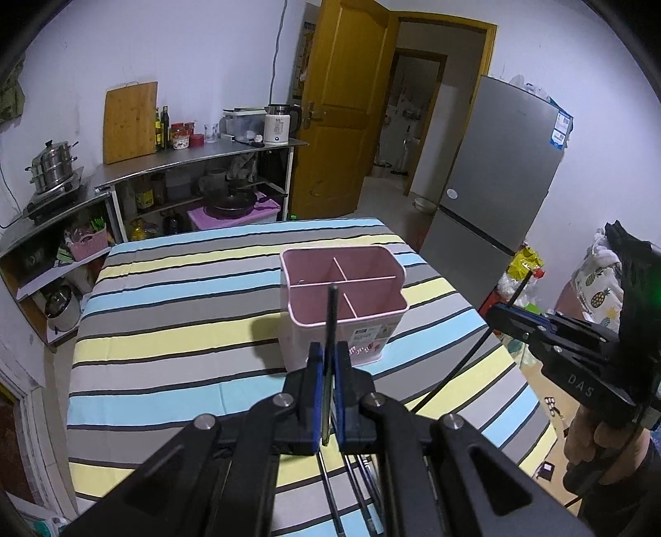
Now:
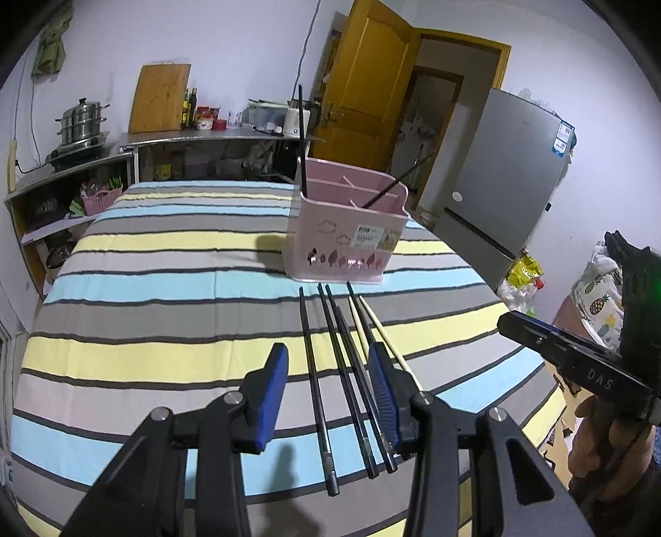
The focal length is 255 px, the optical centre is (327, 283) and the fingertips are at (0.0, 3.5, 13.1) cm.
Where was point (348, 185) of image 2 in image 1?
[339, 278]
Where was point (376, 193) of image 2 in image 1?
[371, 279]
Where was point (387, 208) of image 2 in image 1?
[383, 296]
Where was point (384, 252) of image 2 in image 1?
[383, 339]
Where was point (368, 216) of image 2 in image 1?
[364, 322]
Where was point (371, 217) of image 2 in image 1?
[367, 322]
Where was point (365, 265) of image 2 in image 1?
[364, 349]
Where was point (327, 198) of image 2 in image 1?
[318, 310]
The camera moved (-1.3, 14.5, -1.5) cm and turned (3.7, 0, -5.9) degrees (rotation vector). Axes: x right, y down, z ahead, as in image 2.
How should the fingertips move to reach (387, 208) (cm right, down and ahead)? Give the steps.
Same point in image 1: (383, 296)
Lens distortion: small
With the camera's turn undone = (383, 296) rotated by (-3.7, 0, 5.9) degrees = (381, 318)
Parallax in y = 318 - 208 = 110 px
Pixels from centre = 318 - 283 = 35 px
Depth = (focal length * move down - pixels from centre * move ahead) / parallax = (255 * 14.5 - 35 * (-1.5)) / 110 = (3697.5 - (-52.5)) / 110 = 3750 / 110 = 34.1 cm
Right of the camera ≈ 8.4 cm
Down from the camera ≈ -10.6 cm
From the fingertips = (right, down, depth) - fingertips = (8.4, -10.6, 34.1) - (0.0, 3.5, 13.1) = (8.4, -14.1, 21.0) cm
Between the fingers? no
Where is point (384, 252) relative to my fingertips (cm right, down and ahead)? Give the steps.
Same point in image 1: (383, 339)
Lens distortion: small
With the camera's turn undone = (383, 339) rotated by (-3.7, 0, 5.9) degrees = (377, 362)
Parallax in y = 362 - 252 = 110 px
Pixels from centre = 362 - 283 = 79 px
Depth = (focal length * move down - pixels from centre * move ahead) / parallax = (255 * 14.5 - 79 * (-1.5)) / 110 = (3697.5 - (-118.5)) / 110 = 3816 / 110 = 34.7 cm
Right of the camera ≈ 8.0 cm
Down from the camera ≈ -4.3 cm
From the fingertips = (right, down, depth) - fingertips = (8.0, -4.3, 34.7) - (0.0, 3.5, 13.1) = (8.0, -7.8, 21.6) cm
Between the fingers? no
